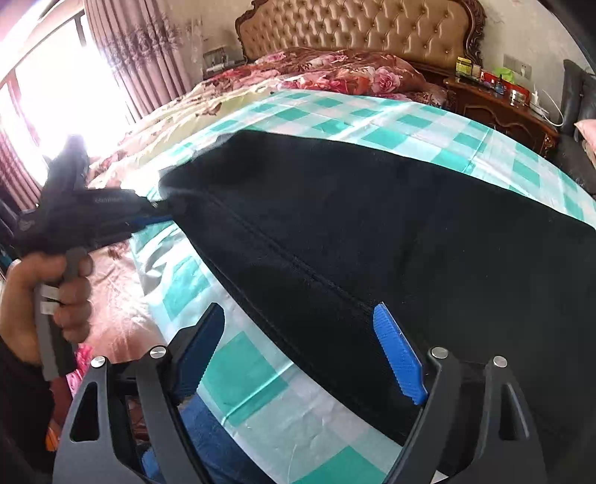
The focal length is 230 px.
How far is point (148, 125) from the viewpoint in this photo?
87.8 cm

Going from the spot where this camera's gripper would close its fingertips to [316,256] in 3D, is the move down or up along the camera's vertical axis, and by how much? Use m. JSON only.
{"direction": "up", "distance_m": 0.029}

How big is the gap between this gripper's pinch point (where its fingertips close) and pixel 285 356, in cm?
4.6

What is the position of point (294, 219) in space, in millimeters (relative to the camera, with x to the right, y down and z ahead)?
(-6, -26, 212)

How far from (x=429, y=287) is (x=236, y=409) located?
16.5cm

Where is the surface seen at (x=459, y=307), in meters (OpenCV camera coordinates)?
(0.112, 0.043, 0.130)

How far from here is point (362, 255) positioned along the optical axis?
175 mm

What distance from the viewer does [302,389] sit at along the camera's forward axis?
0.429ft

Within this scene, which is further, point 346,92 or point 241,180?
point 346,92

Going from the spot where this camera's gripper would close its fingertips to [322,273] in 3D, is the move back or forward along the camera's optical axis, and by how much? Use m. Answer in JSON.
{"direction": "forward", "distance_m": 0.043}

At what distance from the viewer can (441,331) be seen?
0.124 meters

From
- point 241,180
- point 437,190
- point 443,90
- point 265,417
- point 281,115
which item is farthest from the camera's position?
point 443,90

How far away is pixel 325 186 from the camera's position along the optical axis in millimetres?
235

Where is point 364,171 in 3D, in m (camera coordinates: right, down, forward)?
(0.071, -0.084, 0.239)

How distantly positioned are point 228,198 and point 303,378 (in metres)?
0.198

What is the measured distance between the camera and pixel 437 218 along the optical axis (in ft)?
0.598

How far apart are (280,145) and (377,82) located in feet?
2.498

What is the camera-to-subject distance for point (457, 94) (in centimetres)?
63.3

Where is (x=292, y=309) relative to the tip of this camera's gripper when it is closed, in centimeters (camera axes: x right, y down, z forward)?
(-0.7, 0.8, 2.8)

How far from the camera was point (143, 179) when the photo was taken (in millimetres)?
374

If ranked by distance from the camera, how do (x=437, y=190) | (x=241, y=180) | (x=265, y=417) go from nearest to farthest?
(x=265, y=417) → (x=437, y=190) → (x=241, y=180)

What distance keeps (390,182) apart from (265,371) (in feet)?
0.701

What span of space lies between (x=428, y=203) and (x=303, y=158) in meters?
0.156

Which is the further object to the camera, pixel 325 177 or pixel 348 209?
pixel 325 177

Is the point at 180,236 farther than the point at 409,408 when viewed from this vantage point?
Yes

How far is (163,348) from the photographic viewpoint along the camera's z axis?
0.216 feet

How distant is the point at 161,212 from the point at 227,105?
0.613 m
